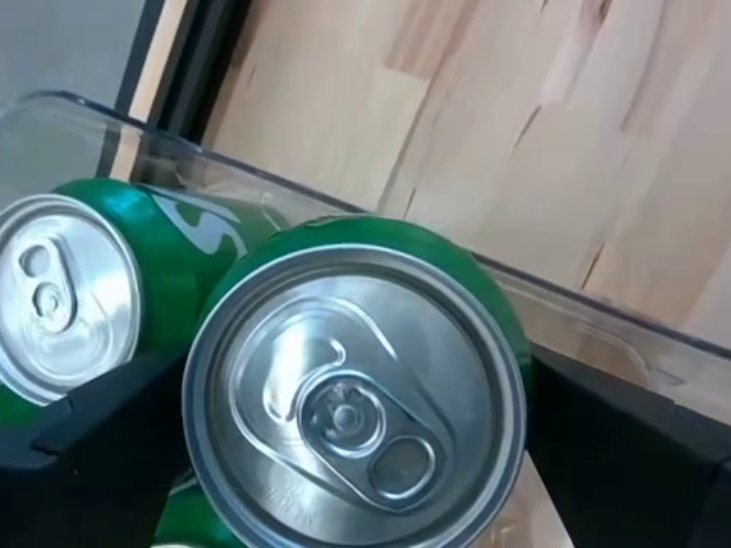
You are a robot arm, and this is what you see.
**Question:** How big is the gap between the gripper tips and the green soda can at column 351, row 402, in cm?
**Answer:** roughly 2.6 cm

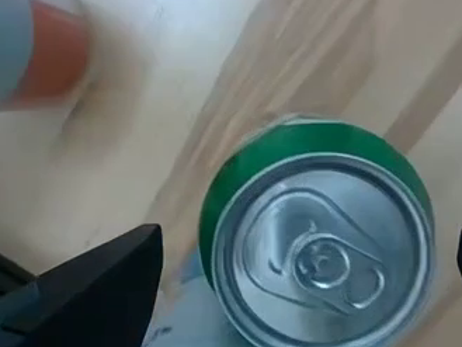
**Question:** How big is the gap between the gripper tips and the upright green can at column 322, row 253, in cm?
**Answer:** roughly 0.4 cm

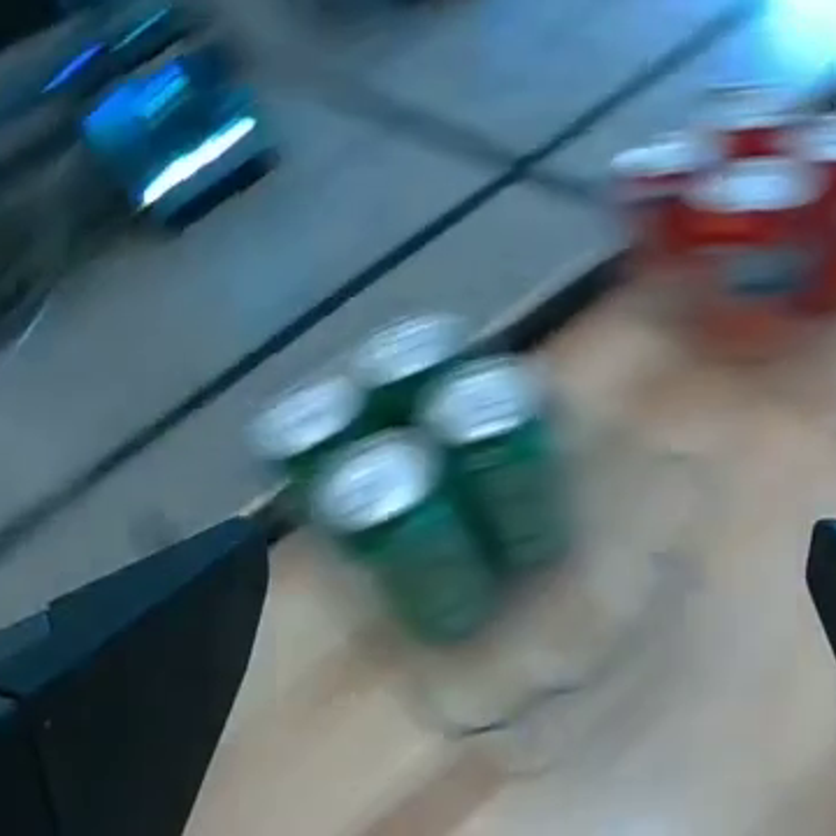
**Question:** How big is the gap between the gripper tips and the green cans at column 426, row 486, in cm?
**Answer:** roughly 25.5 cm

